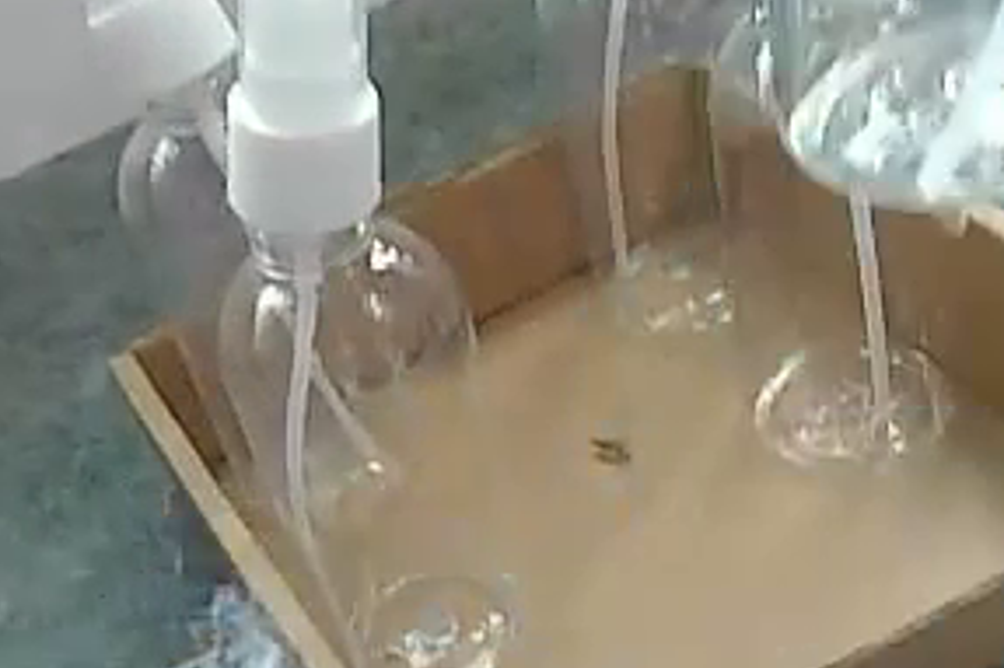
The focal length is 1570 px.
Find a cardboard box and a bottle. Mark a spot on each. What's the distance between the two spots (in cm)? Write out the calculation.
Cardboard box: at (757, 627), depth ≈ 28.7 cm
Bottle: at (348, 323), depth ≈ 24.1 cm
Offset in the image plane ≈ 9.2 cm
Depth offset = 28.7 − 24.1 = 4.6 cm
Distance = √(offset in the image plane² + depth offset²) = √(9.2² + 4.6²) = 10.3 cm
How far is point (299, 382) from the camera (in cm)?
25.1
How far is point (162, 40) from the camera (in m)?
0.27
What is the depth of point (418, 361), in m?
0.25
